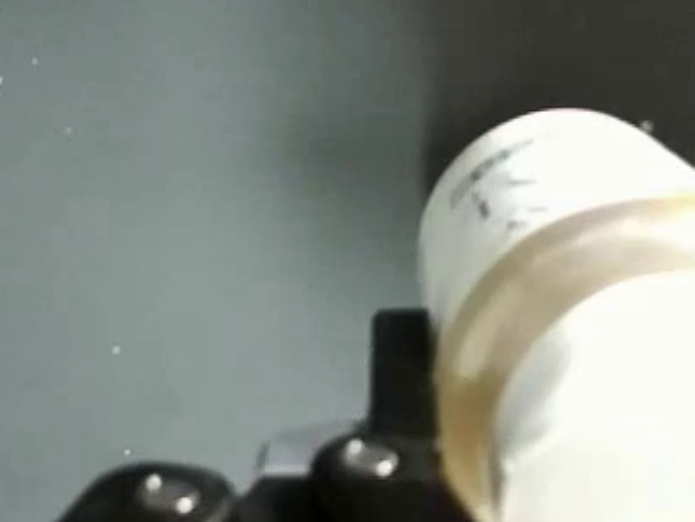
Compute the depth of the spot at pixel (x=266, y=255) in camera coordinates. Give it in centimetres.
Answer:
25.7 centimetres
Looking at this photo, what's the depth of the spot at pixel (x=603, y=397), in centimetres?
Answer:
12.5 centimetres
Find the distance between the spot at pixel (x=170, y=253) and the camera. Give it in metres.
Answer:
0.258 metres
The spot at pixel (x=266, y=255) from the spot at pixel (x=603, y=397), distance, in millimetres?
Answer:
139 millimetres
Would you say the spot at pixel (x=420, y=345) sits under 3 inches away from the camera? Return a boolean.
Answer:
False
